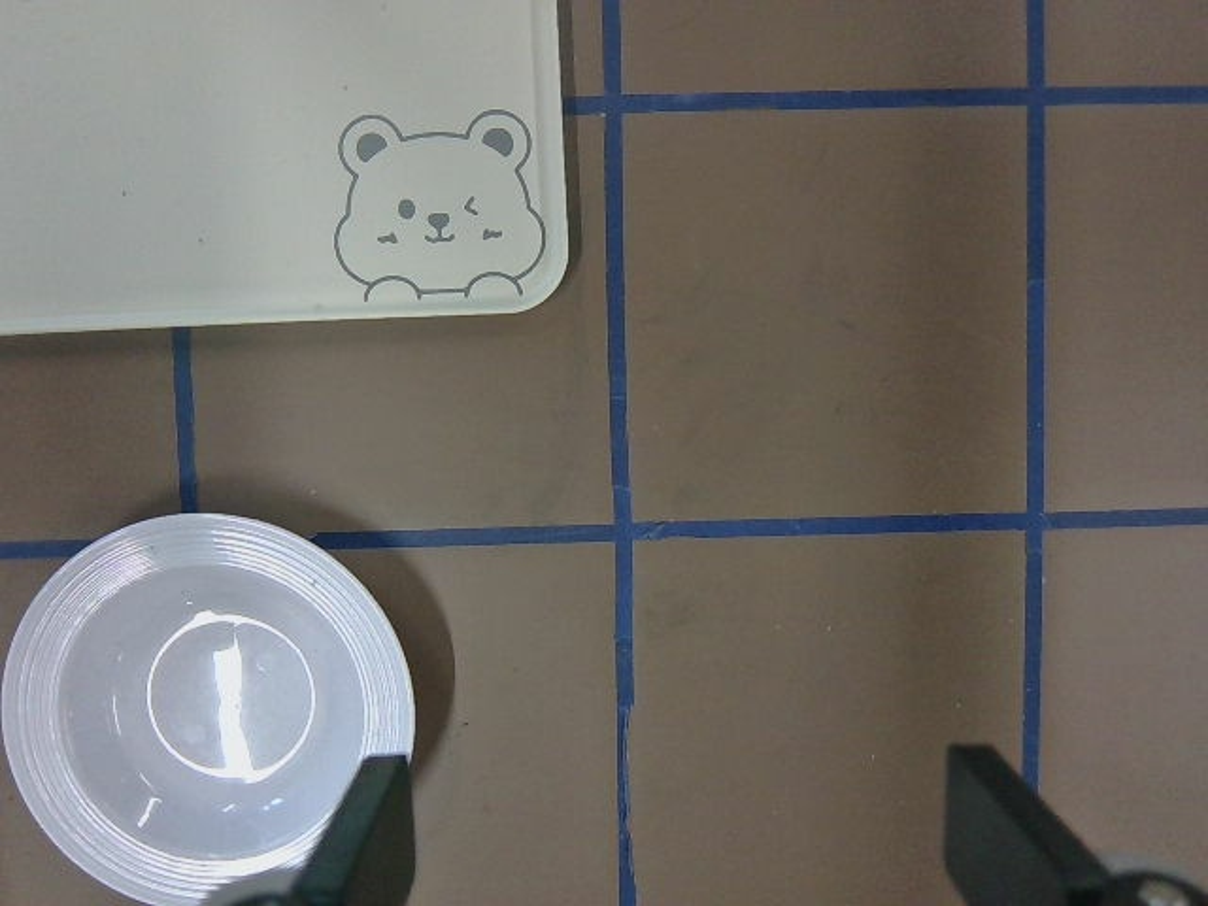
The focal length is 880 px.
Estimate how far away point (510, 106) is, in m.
0.48
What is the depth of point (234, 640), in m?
0.50
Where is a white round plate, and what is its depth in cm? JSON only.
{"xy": [208, 674], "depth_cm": 50.3}
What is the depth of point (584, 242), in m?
0.49
